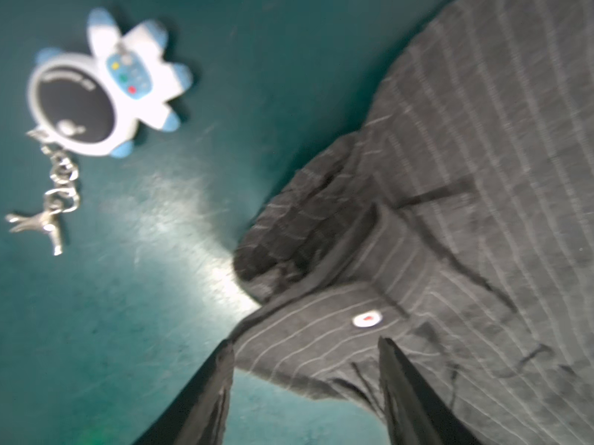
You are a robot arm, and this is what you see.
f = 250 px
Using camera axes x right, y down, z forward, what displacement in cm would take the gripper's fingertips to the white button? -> (2.8, -1.0, 1.4)
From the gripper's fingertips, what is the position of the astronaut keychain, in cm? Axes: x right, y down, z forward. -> (-6.3, -8.6, -1.4)
